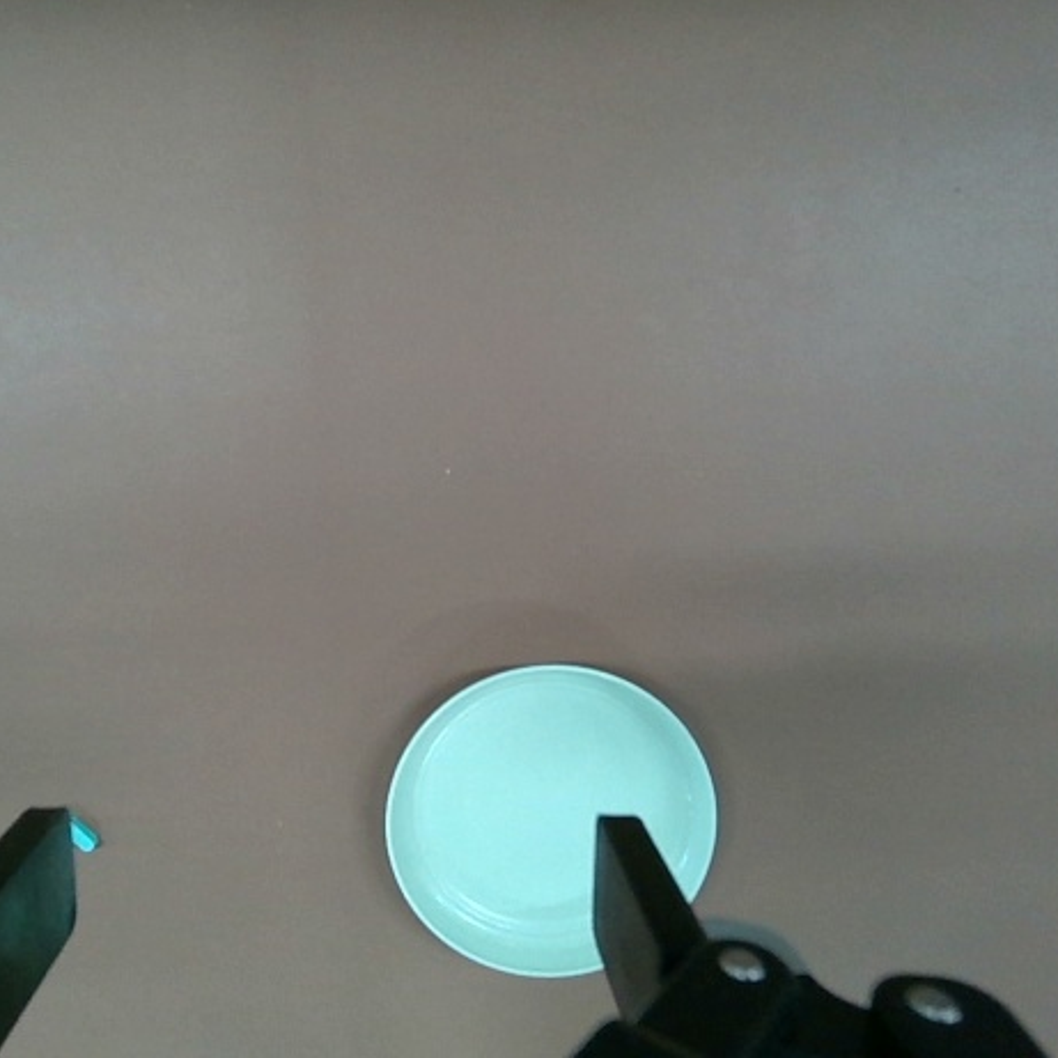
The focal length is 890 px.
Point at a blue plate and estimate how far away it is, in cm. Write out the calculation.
Position in the image: (510, 772)
Edge pixels: (418, 912), (678, 720)
Size in pixels = √((678 - 418)² + (912 - 720)²) = 323 px
Real size ≈ 19.8 cm
Depth = focal length · real size / size in pixels = 890 · 19.8 / 323 = 54.6 cm
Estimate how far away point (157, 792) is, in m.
0.56
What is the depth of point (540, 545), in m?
0.54
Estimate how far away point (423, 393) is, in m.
0.53
